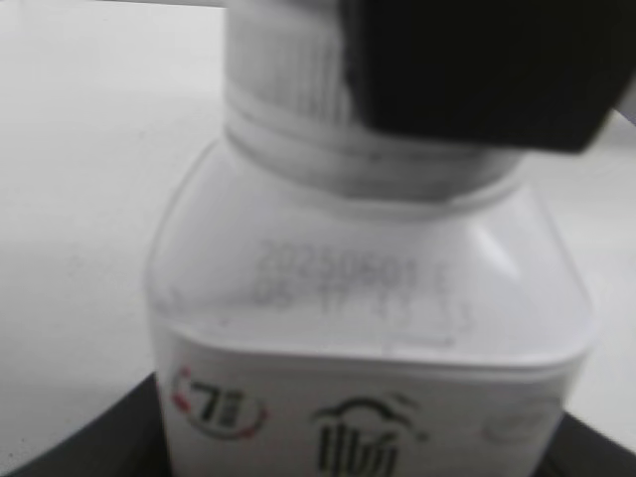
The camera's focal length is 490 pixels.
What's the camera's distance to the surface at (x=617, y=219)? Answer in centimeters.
approximately 24.9 centimeters

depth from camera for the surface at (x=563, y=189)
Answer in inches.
approximately 10.8 inches

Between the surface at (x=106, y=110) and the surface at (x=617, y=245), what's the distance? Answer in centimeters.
approximately 30.5 centimeters

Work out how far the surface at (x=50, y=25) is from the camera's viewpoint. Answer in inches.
approximately 19.0 inches

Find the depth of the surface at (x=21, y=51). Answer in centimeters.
approximately 41.7 centimeters

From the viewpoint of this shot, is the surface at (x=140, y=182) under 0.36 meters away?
yes

